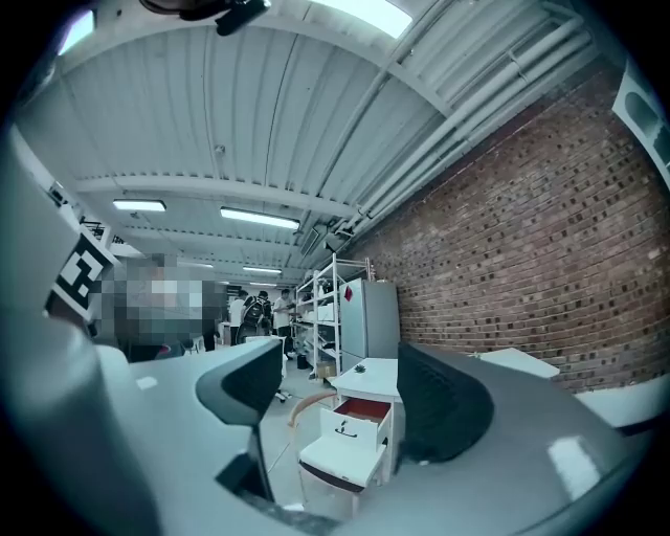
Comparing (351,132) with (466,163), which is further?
(351,132)

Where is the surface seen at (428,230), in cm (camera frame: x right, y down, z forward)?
(95.6, -38.5, 150.9)

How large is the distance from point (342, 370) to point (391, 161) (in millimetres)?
2573

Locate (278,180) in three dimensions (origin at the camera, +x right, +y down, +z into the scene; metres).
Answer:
(-0.773, -1.145, 1.861)

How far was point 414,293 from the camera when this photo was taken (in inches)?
64.51

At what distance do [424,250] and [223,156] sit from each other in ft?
8.236

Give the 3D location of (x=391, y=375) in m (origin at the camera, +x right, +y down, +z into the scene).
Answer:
(0.320, 0.649, 0.817)

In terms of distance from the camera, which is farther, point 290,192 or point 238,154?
point 290,192

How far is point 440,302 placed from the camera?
1.338 meters

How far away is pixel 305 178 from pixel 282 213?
87.5 centimetres

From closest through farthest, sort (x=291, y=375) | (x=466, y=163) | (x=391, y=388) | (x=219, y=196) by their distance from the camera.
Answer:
(x=391, y=388)
(x=466, y=163)
(x=219, y=196)
(x=291, y=375)

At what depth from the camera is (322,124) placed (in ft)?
3.924

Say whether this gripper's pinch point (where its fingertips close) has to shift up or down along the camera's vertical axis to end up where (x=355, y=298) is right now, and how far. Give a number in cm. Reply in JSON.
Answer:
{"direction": "down", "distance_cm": 28.4}

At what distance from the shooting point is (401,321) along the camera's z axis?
1.754 meters

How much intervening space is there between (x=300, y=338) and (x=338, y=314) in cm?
193.1

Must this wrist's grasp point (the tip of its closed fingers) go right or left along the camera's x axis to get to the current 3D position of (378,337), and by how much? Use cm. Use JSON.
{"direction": "right", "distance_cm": 42.9}

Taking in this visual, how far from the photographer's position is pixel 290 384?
6.692 feet

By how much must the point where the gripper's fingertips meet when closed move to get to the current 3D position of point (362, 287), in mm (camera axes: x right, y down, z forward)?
(265, 153, 1503)

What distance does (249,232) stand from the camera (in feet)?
10.260

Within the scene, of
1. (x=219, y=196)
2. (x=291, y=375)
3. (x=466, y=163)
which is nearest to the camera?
(x=466, y=163)

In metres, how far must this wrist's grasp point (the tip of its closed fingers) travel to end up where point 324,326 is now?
2.990

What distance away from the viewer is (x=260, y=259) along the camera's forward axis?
445.3cm

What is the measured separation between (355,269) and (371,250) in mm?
383

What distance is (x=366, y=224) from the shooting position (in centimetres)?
224.3

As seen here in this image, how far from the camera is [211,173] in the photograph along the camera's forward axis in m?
1.557

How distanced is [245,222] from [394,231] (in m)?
2.667

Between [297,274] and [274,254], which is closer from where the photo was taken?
[274,254]
